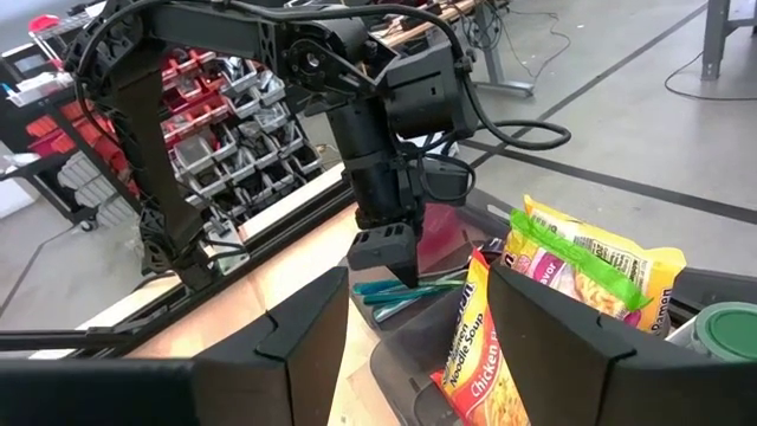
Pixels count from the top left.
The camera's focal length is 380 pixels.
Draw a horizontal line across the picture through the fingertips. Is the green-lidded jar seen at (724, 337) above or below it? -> below
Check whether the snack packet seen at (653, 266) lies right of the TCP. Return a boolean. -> true
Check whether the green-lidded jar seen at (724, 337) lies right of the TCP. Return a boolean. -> true
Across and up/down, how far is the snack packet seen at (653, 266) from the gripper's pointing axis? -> right 6.3 inches; down 2.3 inches
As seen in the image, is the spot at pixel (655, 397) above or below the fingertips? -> below
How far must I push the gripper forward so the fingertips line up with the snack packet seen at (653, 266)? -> ~4.6 inches
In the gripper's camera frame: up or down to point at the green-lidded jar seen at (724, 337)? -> down
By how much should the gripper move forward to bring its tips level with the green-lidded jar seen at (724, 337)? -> ~3.0 inches
